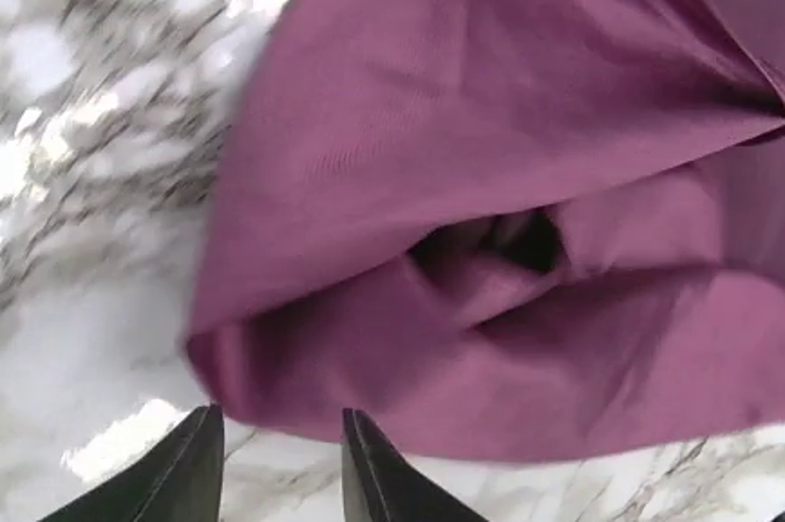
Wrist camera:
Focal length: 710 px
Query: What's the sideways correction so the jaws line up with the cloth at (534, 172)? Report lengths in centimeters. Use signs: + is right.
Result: 8.3
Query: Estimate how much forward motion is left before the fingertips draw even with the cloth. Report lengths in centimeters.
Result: 11.5
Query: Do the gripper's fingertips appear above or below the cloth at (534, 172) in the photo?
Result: below
